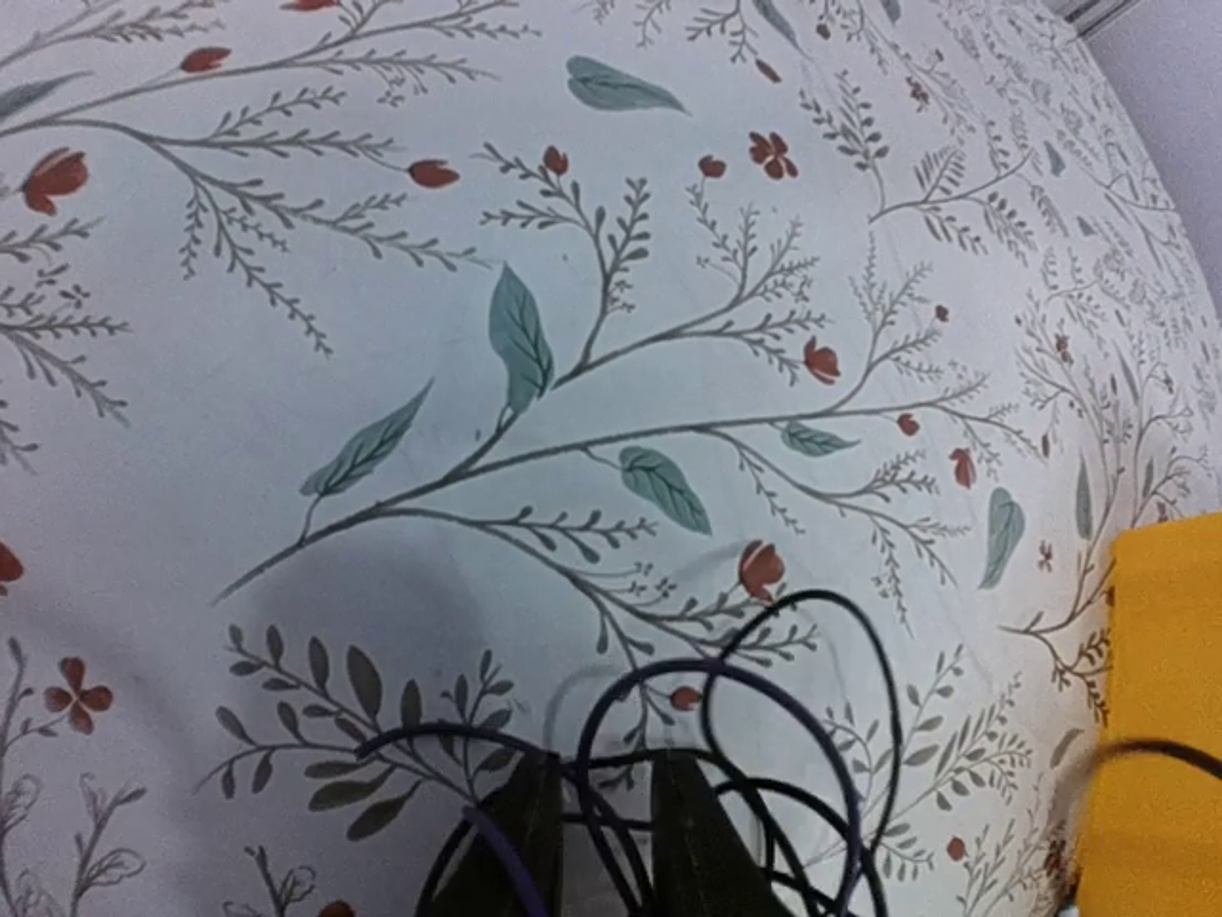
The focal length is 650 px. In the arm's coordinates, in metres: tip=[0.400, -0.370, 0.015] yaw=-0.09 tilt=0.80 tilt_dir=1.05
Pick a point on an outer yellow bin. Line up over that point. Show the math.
Outer yellow bin: pixel (1159, 591)
Where the gripper would land: (578, 762)
Gap right in the image ≈ 0.198 m
Gap up in the image ≈ 0.021 m
Image right, in the arm's axes = (cos(yaw), sin(yaw)) = (cos(-0.09), sin(-0.09)) = (0.996, -0.090)
Image up, in the arm's axes = (-sin(yaw), cos(yaw)) = (0.090, 0.996)
Move = gap right * image right + gap up * image up = 0.198 * (0.996, -0.090) + 0.021 * (0.090, 0.996) = (0.199, 0.003) m
New position = tip + move = (0.400, -0.370) + (0.199, 0.003) = (0.599, -0.367) m
Distance to move = sqrt(0.199^2 + 0.003^2) = 0.199 m
Lined up already (within 0.02 m)? 0.199 >= 0.02, so no
